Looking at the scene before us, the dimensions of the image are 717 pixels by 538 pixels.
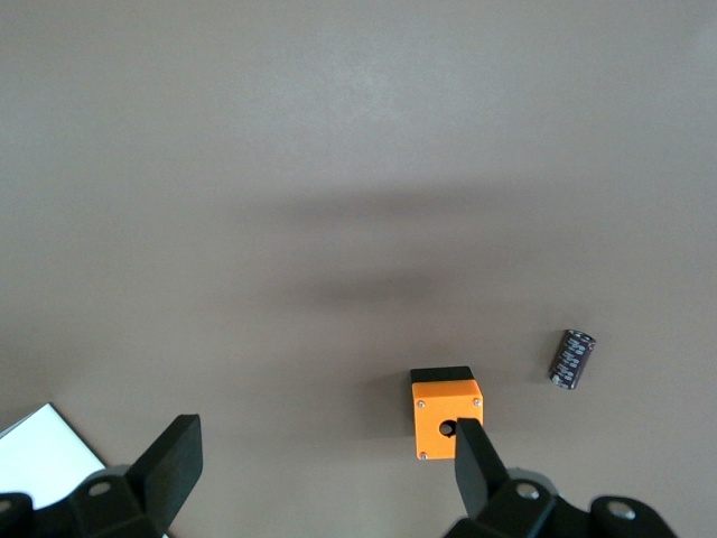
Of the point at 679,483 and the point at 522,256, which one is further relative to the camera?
the point at 679,483

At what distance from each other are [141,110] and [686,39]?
1.751 feet

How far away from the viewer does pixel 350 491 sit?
57.0 centimetres

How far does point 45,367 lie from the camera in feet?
1.739

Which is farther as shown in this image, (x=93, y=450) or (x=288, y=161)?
(x=93, y=450)

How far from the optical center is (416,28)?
0.409 meters

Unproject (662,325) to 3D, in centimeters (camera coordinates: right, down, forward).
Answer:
(34.3, 6.2, 48.9)

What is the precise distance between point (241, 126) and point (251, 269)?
15.3 cm

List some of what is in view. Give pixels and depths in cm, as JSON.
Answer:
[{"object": "small black cylinder", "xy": [571, 359], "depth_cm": 48.0}, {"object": "orange cube", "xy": [447, 416], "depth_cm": 46.0}]

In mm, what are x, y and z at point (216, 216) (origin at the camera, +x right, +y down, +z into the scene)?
(-156, -58, 469)

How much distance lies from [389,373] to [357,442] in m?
0.105

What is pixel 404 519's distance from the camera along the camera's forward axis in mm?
581

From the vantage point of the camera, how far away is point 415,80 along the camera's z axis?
423mm

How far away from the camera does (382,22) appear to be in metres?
0.409

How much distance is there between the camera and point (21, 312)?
0.510 meters

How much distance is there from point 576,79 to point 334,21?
0.788ft

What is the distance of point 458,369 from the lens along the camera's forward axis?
508 mm

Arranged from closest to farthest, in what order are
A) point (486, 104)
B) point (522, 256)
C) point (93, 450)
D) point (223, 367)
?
point (486, 104) → point (522, 256) → point (223, 367) → point (93, 450)
